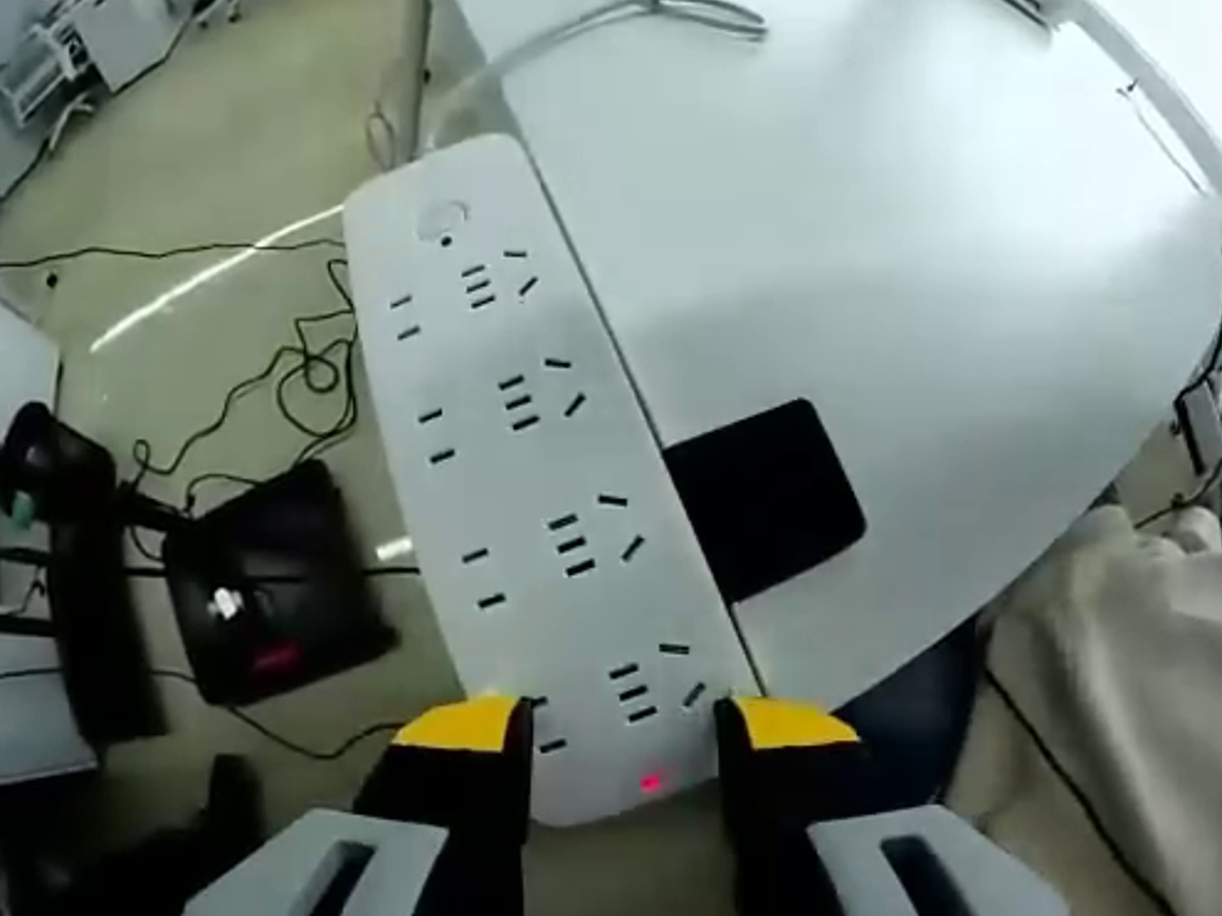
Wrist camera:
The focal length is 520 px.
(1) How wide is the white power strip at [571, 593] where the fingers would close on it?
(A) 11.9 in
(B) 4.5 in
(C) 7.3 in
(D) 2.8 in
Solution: D
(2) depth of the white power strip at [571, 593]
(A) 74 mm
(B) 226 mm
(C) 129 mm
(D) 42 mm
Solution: C
